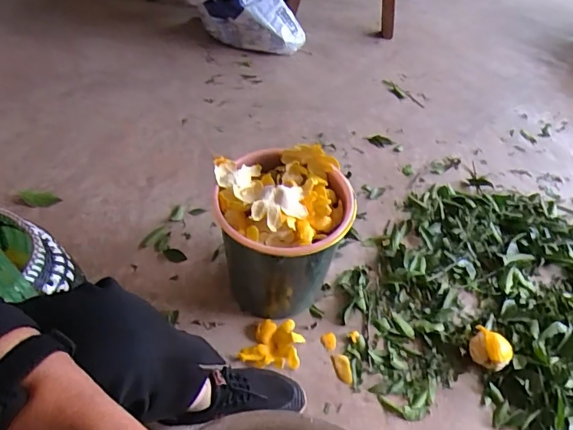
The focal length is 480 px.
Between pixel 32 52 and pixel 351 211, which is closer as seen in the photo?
pixel 351 211

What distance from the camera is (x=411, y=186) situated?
1099 millimetres

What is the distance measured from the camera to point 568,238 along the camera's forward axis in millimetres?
1042

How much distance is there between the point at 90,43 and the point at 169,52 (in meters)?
0.208

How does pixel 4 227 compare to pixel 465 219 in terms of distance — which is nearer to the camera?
pixel 4 227

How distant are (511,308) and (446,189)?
0.316m

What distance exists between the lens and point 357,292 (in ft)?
2.961

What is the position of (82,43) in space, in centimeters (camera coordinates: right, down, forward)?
(-52.5, -44.1, 123.1)

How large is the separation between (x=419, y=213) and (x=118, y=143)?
0.703 meters

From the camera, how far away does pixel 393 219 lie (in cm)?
104.6

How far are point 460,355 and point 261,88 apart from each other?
0.857m

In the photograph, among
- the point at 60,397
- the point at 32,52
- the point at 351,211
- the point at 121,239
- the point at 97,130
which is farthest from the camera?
the point at 32,52

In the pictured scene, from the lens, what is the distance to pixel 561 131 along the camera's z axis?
4.278 feet

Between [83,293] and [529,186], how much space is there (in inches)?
42.33

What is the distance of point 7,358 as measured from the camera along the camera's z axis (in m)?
0.293

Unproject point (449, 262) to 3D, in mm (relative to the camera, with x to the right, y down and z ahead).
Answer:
(329, 97, 969)

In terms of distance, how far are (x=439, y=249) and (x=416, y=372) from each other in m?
0.282

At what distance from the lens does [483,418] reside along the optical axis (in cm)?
78.5

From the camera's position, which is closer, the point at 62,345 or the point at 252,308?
the point at 62,345

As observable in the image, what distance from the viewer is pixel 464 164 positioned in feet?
3.900

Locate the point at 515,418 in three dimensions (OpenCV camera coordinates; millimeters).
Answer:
(372, 331, 779)

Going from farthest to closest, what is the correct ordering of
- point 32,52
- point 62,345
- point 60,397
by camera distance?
point 32,52, point 62,345, point 60,397

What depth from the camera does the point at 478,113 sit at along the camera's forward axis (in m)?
1.312
